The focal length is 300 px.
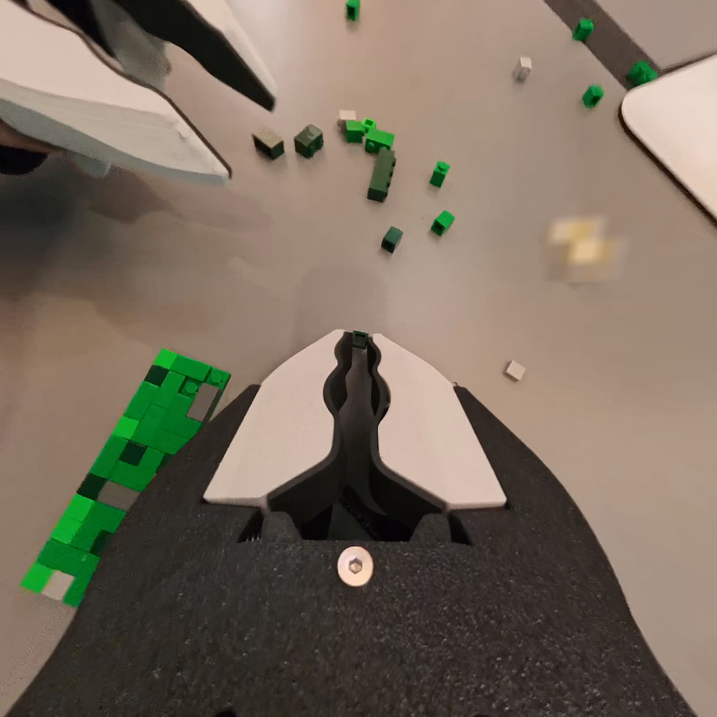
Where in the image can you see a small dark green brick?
(359,340)

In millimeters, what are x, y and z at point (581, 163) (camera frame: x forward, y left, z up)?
(203, -151, 131)

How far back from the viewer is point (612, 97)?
0.225m

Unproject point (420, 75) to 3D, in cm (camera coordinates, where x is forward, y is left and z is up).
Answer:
(21.2, -4.4, 20.0)

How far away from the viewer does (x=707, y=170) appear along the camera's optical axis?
0.206 metres

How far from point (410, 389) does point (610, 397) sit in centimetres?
13.3

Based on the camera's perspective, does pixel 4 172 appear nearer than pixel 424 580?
No

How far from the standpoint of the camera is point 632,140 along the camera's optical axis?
21.3 centimetres

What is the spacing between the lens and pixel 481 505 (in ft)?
0.206

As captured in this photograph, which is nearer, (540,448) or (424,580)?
(424,580)

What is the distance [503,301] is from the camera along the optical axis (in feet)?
0.552

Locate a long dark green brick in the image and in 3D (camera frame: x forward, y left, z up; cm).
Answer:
(382,174), at (17.4, -1.4, 10.6)

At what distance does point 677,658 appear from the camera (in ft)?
0.416

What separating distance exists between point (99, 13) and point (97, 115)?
0.196 ft

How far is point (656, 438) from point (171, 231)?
0.903 ft

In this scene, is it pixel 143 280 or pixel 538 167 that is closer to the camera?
pixel 143 280

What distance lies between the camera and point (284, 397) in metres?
0.090

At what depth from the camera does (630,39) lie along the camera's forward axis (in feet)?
0.808

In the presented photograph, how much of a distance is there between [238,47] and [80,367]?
0.468 feet
